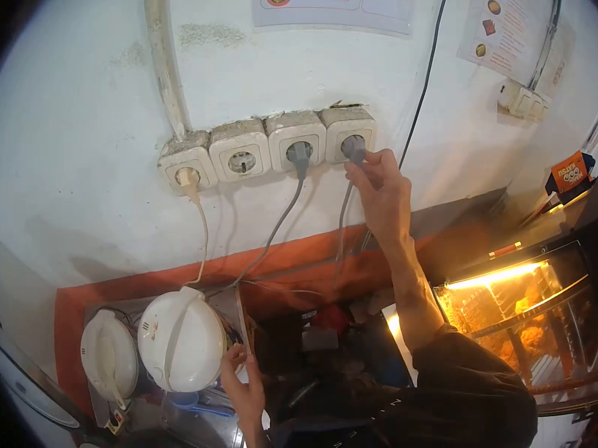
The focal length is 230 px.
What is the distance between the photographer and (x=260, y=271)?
73.1 cm

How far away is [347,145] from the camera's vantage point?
1.023 ft

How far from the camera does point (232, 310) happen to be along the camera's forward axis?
2.271 ft

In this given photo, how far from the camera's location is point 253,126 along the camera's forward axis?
0.28m

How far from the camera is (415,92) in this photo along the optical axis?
30.4 cm

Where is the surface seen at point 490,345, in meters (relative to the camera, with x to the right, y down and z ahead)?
(0.498, 0.327, 0.381)

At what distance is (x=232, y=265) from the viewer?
0.64 metres

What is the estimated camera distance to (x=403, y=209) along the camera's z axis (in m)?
0.28

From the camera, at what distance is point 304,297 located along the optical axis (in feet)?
3.70

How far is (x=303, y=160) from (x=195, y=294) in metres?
0.41

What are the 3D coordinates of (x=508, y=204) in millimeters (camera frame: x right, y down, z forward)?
(913, -89, 691)

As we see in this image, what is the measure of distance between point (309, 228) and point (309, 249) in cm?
11.2

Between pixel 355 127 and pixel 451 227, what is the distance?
81.2 centimetres

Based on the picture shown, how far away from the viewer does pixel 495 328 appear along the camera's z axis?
0.43m

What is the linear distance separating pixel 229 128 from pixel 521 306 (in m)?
0.64

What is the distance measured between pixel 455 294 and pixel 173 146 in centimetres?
72.7

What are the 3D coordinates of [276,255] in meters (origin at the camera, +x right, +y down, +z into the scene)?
(-0.066, 0.090, 0.660)

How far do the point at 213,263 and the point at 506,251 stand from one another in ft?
2.48
